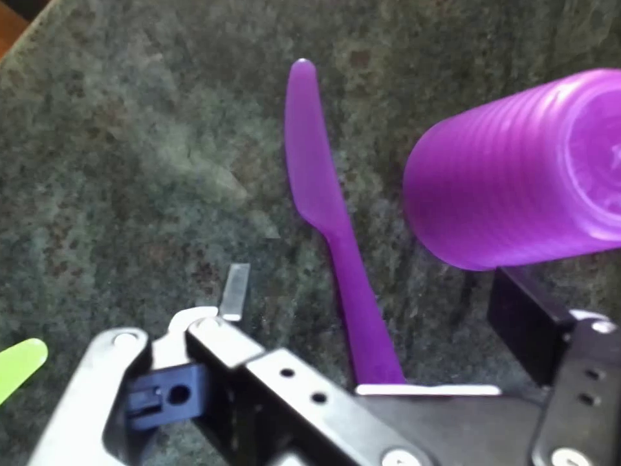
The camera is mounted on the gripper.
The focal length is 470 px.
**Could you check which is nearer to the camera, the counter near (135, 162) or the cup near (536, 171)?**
The cup, I think.

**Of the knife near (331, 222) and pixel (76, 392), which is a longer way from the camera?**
It's the knife near (331, 222).

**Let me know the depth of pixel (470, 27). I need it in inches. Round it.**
Pixel (470, 27) sits about 9 in away.

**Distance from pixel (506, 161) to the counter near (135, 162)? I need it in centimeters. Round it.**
Around 15 cm, point to point.

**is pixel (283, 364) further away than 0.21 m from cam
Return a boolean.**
False

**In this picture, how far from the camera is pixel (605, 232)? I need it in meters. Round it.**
I'd say 0.15 m.

